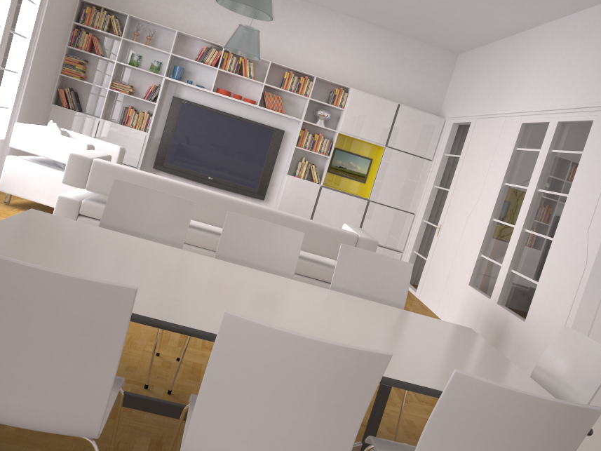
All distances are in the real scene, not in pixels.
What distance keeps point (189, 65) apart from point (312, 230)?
466cm

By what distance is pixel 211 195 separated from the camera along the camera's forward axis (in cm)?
510

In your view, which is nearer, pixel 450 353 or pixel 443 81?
pixel 450 353

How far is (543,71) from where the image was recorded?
6.41 m

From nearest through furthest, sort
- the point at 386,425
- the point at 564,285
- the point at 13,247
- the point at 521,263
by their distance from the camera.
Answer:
the point at 13,247, the point at 386,425, the point at 564,285, the point at 521,263

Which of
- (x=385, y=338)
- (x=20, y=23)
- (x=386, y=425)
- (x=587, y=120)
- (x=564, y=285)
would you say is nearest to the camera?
(x=385, y=338)

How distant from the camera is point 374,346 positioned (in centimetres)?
249

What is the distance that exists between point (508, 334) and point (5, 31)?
5765 mm

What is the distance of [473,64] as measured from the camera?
8584 mm

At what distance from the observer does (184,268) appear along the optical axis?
112 inches

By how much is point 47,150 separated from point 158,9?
11.5 ft

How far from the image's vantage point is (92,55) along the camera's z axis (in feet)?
27.8

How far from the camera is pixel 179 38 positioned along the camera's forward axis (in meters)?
8.82

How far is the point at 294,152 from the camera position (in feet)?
30.2

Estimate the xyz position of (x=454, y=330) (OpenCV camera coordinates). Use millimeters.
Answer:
(809, 550, 3262)

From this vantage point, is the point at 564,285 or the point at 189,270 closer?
the point at 189,270

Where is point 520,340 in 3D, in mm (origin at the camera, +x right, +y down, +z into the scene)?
(1930, 1008, 5410)

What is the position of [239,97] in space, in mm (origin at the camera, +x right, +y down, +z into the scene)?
(-865, -1824, 8834)

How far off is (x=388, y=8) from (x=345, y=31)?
1194mm

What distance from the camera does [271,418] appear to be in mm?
1742

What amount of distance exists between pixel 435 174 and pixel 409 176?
1.49ft

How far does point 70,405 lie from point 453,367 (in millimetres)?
1496

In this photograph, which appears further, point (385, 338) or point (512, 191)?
point (512, 191)
